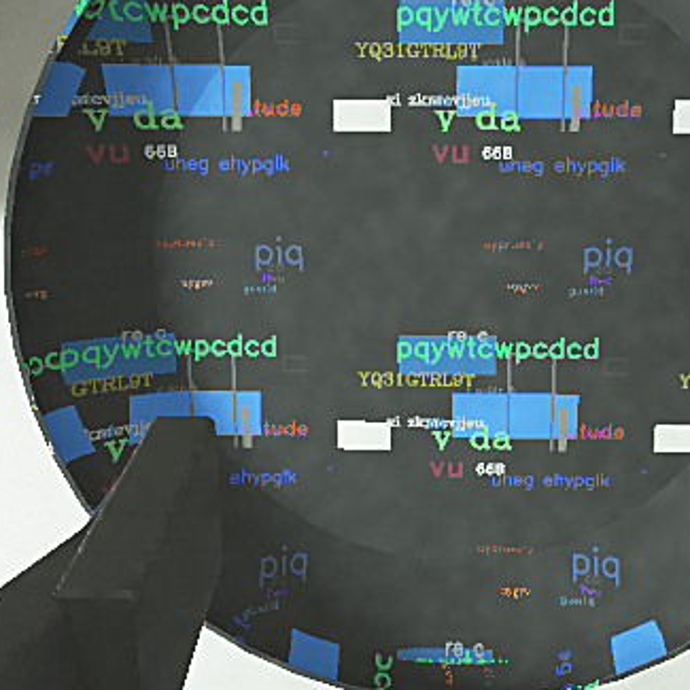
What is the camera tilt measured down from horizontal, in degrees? 73
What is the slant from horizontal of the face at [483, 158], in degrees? 0
